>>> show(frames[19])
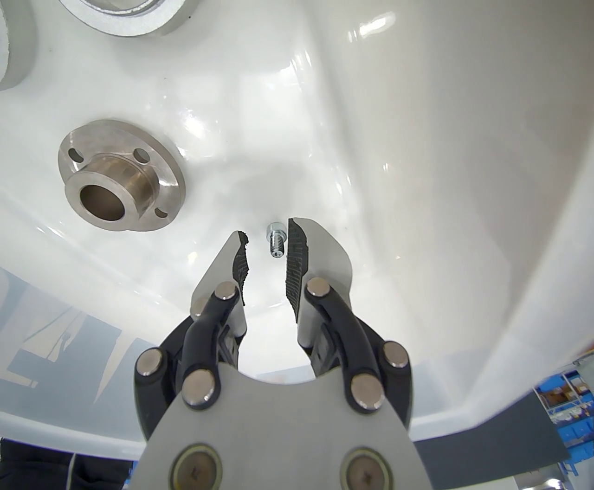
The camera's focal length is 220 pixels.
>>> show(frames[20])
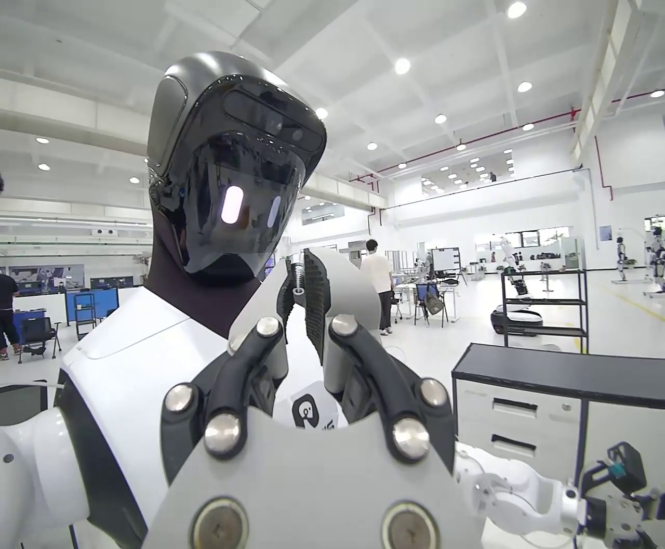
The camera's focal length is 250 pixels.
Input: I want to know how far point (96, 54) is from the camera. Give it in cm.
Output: ~289.5 cm.
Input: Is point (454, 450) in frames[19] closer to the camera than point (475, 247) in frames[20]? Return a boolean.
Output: True
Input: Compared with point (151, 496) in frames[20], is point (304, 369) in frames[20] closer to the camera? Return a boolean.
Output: False
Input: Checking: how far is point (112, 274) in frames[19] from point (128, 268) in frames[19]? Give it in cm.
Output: ~1.7 cm.
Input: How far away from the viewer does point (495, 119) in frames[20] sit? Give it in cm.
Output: ~490.9 cm.
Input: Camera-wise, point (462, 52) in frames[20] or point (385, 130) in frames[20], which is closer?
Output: Point (462, 52) in frames[20].
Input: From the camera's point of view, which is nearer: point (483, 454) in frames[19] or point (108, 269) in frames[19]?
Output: Point (108, 269) in frames[19].
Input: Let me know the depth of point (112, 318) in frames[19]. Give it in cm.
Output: ~19.8 cm.
